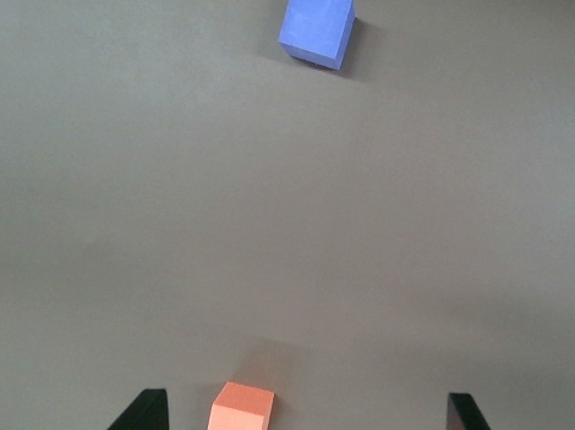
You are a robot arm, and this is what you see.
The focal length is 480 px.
Prompt: What lateral offset separates the orange block from the gripper's fingertips (centimeters)?
Response: 10.1 cm left

Prompt: Please report the distance between the fingertips and the small light sky-blue foam cube. Report lengths in centimeters.
Response: 39.9 cm

Prompt: if the hand moves 15 cm straight ahead, does it still fall short of the orange block
(yes/no)
Response: yes

